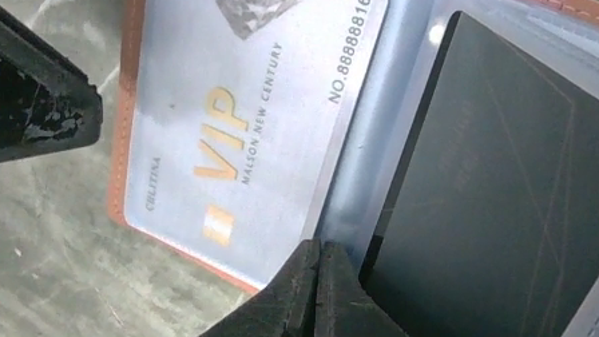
Does the white VIP credit card at (264, 22) appear on the left or right relative to the tool tip?
Confirmed: left.

If the hand keeps moving straight where it points, how far until the fingertips are level with the white VIP credit card at (264, 22)?
Looks like 2.9 cm.

How far would my fingertips travel in a straight line to get to the dark card at (531, 170)?
My estimate: 6.1 cm.

